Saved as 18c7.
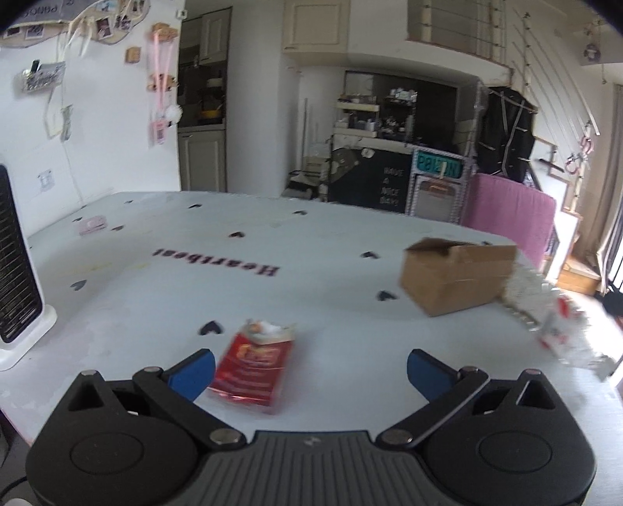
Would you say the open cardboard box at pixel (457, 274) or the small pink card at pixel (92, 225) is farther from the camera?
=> The small pink card.
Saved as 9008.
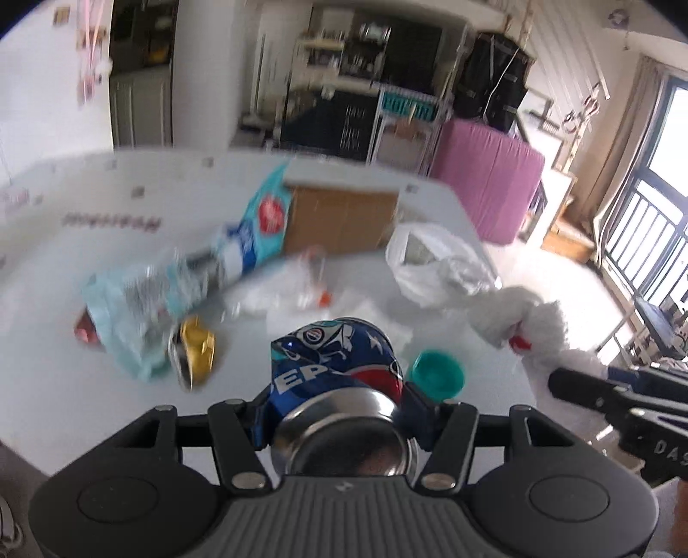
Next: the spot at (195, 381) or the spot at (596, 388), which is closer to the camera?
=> The spot at (596, 388).
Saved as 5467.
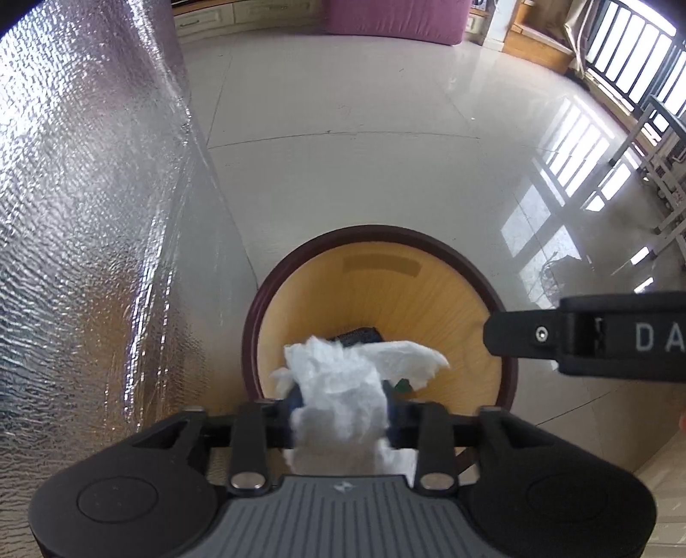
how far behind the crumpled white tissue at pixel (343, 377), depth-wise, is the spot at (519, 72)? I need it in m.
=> Around 1.08m.
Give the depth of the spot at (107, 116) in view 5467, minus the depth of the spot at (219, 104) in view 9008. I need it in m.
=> -1.61m.
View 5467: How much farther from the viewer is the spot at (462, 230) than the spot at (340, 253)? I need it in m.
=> Around 0.34m.
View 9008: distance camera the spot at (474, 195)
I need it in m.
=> Around 1.89m.
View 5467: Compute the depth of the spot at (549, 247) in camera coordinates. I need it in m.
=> Around 0.66m.
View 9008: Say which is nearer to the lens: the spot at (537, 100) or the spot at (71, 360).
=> The spot at (71, 360).
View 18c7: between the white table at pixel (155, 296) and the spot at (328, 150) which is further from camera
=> The spot at (328, 150).
